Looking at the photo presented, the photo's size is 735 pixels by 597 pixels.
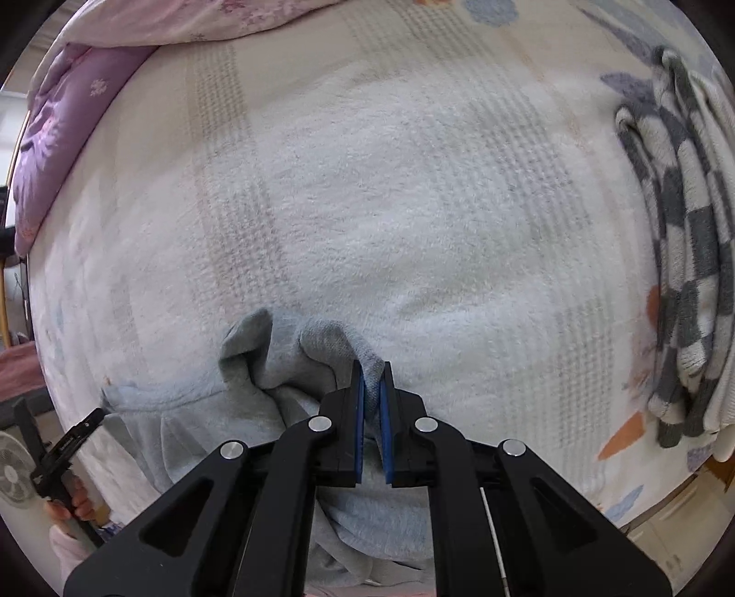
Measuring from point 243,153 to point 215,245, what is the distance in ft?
0.285

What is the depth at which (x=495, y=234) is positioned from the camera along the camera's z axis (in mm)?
189

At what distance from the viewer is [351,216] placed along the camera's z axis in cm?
20.2

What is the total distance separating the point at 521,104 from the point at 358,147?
14.7 cm

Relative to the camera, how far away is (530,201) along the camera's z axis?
181 millimetres

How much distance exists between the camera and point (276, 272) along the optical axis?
211mm

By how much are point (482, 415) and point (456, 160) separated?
195 mm

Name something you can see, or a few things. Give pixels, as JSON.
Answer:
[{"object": "white fan", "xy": [14, 469]}, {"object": "grey-and-white checkered blanket", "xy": [679, 256]}]

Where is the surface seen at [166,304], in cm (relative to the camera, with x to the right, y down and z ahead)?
(-20.0, 0.5, 23.2)

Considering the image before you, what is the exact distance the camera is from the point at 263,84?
0.201 m

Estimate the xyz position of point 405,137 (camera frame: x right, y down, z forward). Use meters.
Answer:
(0.029, -0.124, 0.191)

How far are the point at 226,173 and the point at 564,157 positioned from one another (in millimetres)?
292

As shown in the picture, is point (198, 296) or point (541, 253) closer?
point (541, 253)

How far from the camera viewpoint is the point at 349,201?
20.2cm

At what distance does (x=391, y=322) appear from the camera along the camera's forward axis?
19.9 cm

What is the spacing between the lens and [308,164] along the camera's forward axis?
204 mm
